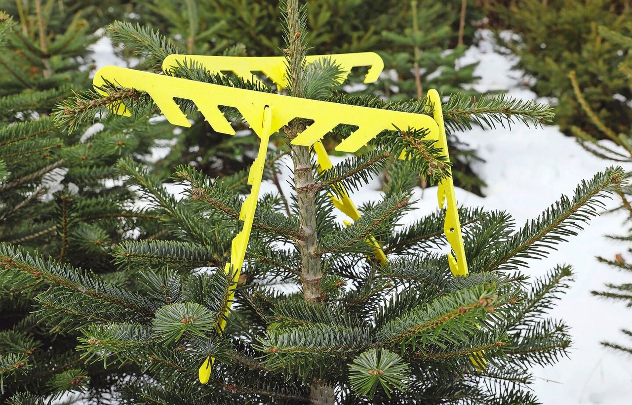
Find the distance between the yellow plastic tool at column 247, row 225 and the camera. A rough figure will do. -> around 84cm
